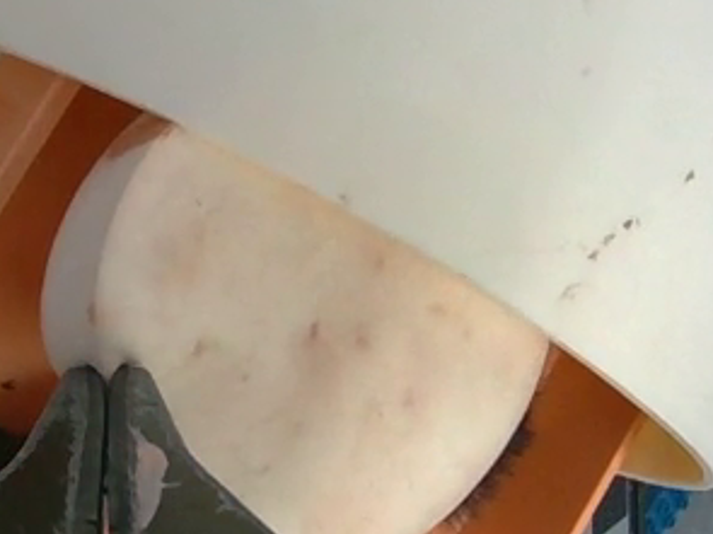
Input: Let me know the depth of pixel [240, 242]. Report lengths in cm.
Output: 15.3 cm
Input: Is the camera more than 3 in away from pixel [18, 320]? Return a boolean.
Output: true
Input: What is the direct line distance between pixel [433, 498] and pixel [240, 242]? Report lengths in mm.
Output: 60 mm
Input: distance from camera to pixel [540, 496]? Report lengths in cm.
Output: 28.0 cm
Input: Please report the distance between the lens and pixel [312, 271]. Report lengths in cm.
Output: 16.3 cm
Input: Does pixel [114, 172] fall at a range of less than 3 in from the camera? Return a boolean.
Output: false
